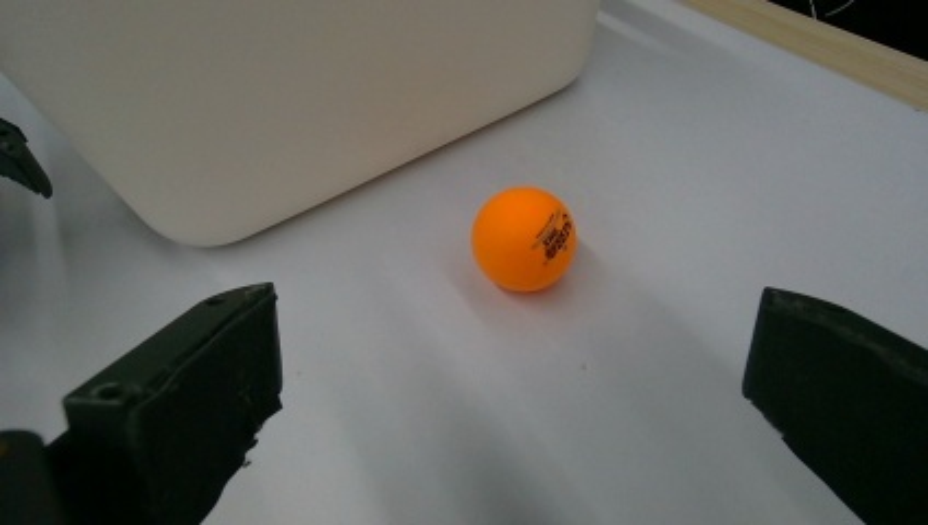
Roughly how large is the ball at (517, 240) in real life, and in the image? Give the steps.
True size ≈ 3.9 cm
Endpoints: (471, 240), (576, 240)
Size in the image = 576 − 471 = 105 px
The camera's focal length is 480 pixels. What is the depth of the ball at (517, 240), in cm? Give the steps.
Depth = focal length × true size ÷ size in the image = 480 × 3.9 ÷ 105 = 17.8 cm
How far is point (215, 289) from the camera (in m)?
0.205
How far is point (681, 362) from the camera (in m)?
0.172
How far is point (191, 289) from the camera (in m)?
0.205
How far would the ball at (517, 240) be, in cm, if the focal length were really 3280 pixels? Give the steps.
Depth = focal length × true size ÷ size in the image = 3280 × 3.9 ÷ 105 = 121.8 cm
